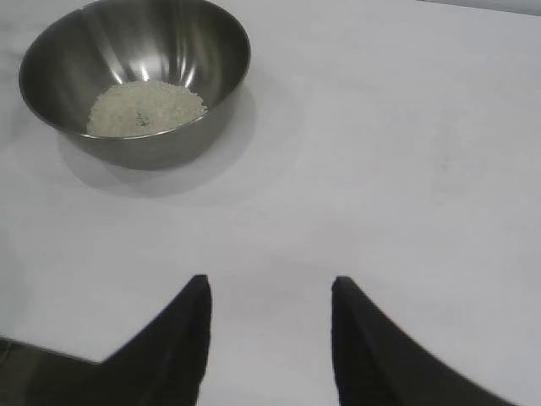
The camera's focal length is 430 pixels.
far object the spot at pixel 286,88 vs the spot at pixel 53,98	The spot at pixel 286,88.
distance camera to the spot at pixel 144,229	29.6 cm.
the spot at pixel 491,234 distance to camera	28.9 cm.
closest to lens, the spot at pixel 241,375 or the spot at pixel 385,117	The spot at pixel 241,375.
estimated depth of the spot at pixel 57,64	33.5 cm.
